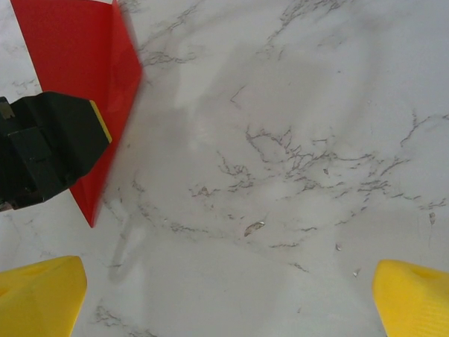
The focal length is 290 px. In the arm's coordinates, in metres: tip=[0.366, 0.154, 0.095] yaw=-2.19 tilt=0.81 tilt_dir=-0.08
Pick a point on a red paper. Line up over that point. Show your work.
Red paper: pixel (83, 55)
Where the gripper would land: (299, 256)
Error right in the image ≈ -0.177 m
Error up in the image ≈ 0.165 m
Image right, in the arm's axes = (cos(yaw), sin(yaw)) = (cos(-2.19), sin(-2.19)) = (-0.580, -0.814)
Image up, in the arm's axes = (-sin(yaw), cos(yaw)) = (0.814, -0.580)
Move = error right * image right + error up * image up = -0.177 * (-0.580, -0.814) + 0.165 * (0.814, -0.580) = (0.237, 0.048) m
Target = tip + move = (0.366, 0.154) + (0.237, 0.048) = (0.603, 0.202) m
Distance to move = sqrt(0.237^2 + 0.048^2) = 0.242 m
Lined up already (within 0.02 m)? 0.242 >= 0.02, so no
